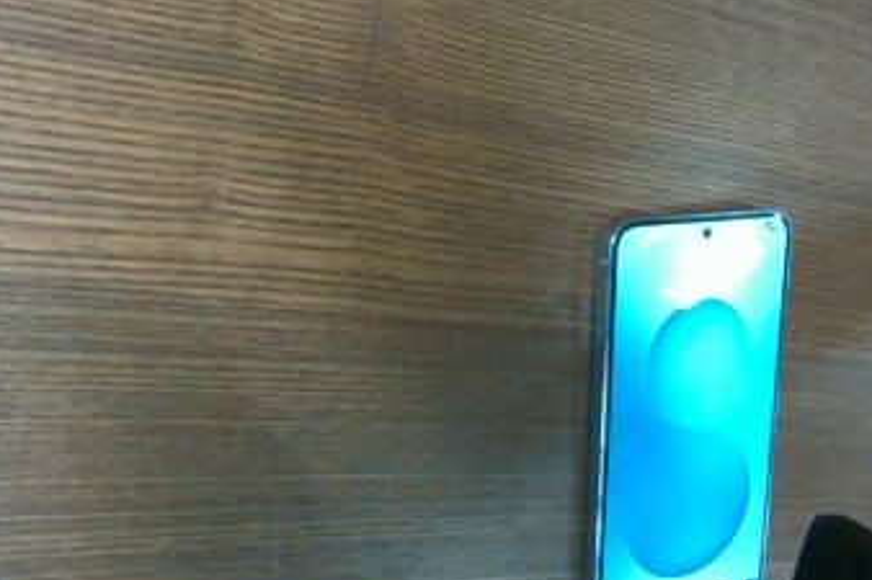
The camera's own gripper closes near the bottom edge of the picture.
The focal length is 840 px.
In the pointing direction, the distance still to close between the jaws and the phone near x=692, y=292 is 15.6 centimeters.
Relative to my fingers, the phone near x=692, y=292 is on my right.
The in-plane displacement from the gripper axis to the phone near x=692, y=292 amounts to 9.0 centimeters to the right and 5.0 centimeters down.
